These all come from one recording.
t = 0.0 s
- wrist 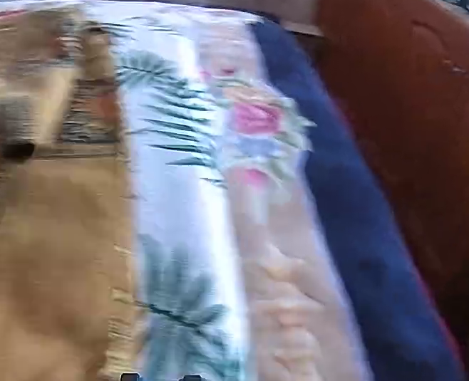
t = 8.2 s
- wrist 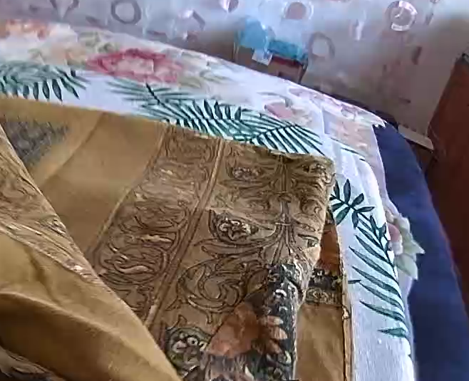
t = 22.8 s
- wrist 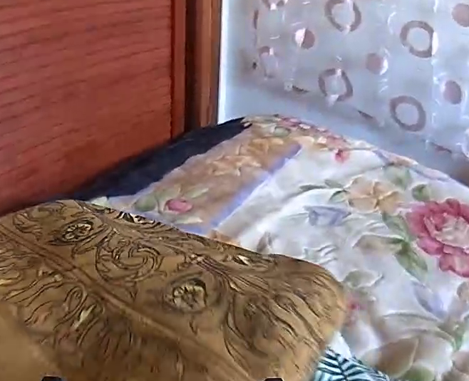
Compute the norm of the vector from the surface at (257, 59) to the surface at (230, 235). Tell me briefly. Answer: 133.9 cm
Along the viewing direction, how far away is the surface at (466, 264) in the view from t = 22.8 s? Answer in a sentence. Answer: I'd estimate 71.9 cm.
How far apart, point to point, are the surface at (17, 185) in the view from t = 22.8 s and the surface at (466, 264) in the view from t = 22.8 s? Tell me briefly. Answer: About 81.1 cm.
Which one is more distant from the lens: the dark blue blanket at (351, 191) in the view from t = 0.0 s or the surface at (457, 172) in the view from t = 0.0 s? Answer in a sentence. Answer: The surface at (457, 172) in the view from t = 0.0 s is further away.
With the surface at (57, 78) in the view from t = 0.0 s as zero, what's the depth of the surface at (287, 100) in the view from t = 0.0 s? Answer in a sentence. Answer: The surface at (287, 100) in the view from t = 0.0 s is farther by 66.7 cm.
